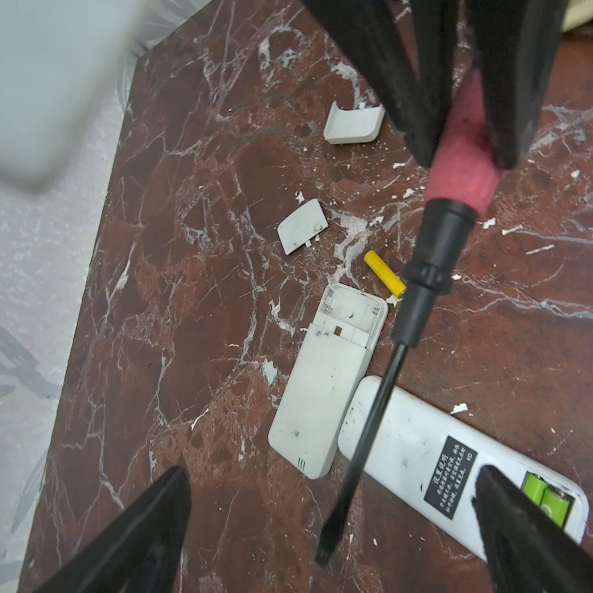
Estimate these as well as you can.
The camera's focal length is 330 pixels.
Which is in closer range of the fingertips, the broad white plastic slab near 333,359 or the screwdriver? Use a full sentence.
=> Out of the broad white plastic slab near 333,359 and the screwdriver, the TCP is closer to the screwdriver.
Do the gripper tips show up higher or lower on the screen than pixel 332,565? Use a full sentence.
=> In the frame, the gripper tips appear higher than pixel 332,565.
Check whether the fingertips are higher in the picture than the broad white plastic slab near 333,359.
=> No.
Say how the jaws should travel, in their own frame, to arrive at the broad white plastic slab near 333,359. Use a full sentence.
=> In the gripper frame, the offset from the fingertips to the broad white plastic slab near 333,359 is 0.002 m to the right, 0.060 m down and 0.135 m forward.
